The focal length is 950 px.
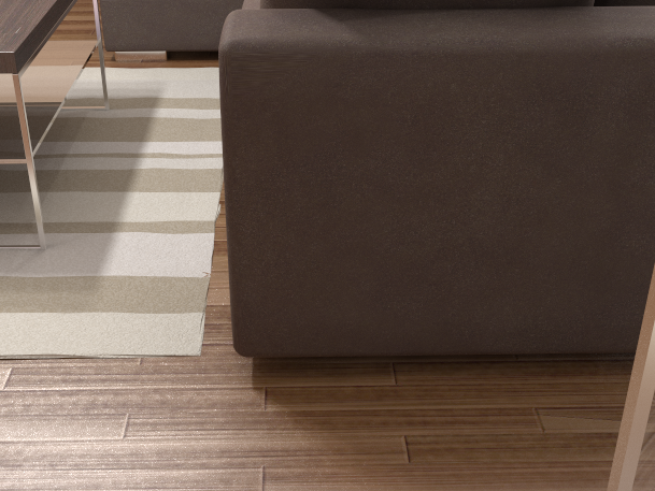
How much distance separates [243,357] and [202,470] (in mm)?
388

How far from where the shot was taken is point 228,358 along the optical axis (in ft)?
7.12

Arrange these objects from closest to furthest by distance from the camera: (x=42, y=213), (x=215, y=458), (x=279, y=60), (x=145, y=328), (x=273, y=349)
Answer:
(x=279, y=60), (x=215, y=458), (x=273, y=349), (x=145, y=328), (x=42, y=213)

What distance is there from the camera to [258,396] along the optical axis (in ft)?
6.71

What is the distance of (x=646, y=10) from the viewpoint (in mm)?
1937

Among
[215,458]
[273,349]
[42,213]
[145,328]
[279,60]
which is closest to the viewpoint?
[279,60]

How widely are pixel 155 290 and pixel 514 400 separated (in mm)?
950

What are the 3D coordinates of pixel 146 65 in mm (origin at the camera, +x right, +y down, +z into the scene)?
(-768, -766, 4069)

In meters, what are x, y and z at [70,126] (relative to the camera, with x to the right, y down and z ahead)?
(-0.92, -0.43, 3.41)

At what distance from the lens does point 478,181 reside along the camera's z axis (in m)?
1.88

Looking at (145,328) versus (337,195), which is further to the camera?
(145,328)

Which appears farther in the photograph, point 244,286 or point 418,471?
point 244,286

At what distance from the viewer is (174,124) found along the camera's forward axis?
3452 mm

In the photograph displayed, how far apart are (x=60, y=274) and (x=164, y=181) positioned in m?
0.63

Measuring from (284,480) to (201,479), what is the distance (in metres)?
0.16

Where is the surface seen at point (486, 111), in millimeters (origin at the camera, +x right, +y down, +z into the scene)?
(298, -252, 1810)

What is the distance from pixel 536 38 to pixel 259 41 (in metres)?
0.51

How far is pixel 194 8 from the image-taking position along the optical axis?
13.1 feet

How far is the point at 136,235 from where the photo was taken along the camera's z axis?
2682 millimetres

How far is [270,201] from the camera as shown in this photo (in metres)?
1.88

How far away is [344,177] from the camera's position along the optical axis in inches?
73.4

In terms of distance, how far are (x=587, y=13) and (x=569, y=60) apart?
20 centimetres
